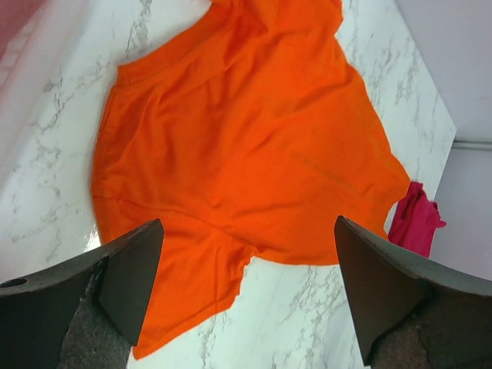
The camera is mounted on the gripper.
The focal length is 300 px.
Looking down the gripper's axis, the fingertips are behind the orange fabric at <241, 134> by 20cm.
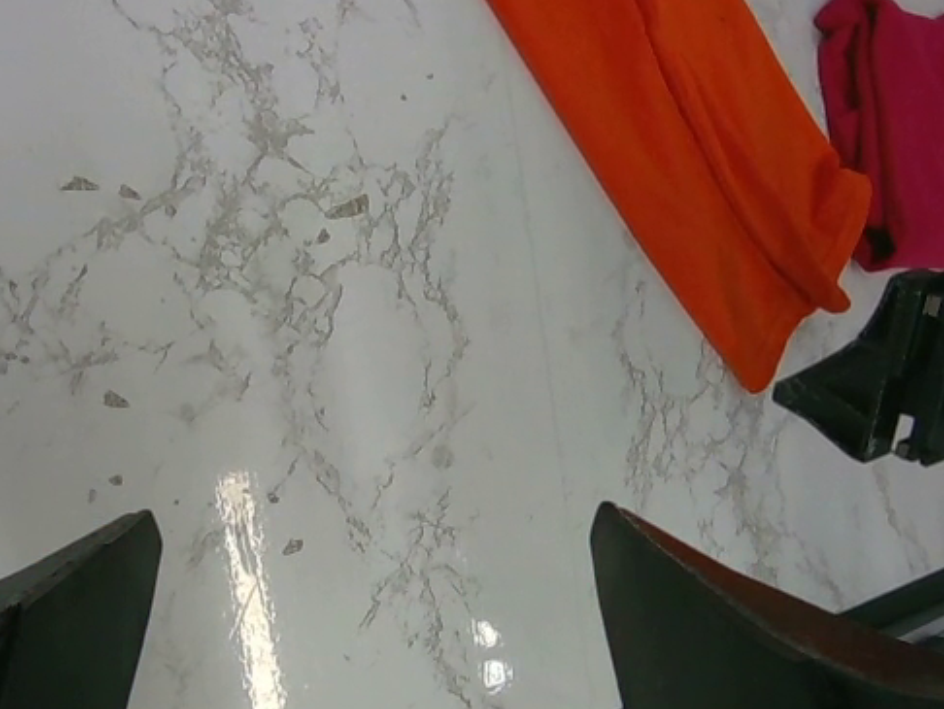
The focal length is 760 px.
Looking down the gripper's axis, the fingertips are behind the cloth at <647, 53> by 38cm.
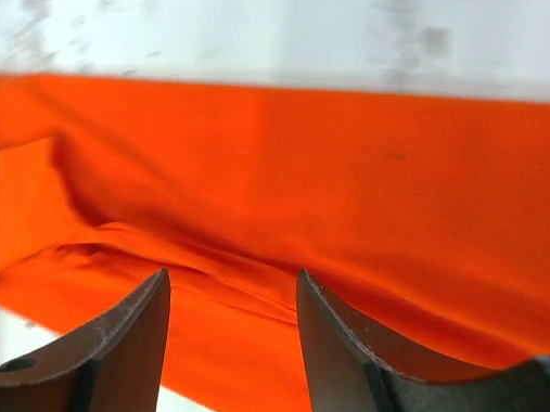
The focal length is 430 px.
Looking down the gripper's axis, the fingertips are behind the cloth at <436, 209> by 5cm.
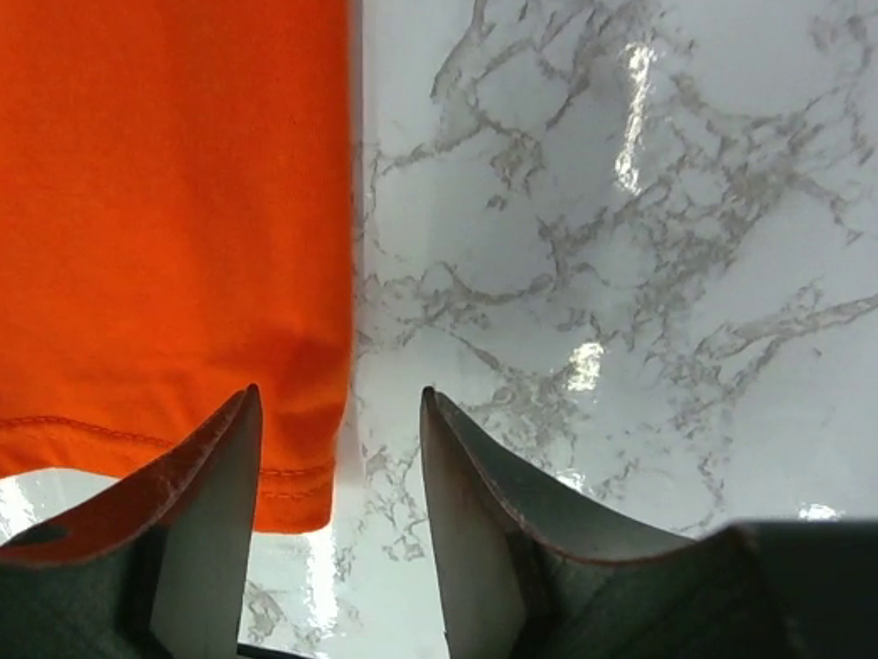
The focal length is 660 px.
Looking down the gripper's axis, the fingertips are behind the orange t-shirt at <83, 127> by 5cm.
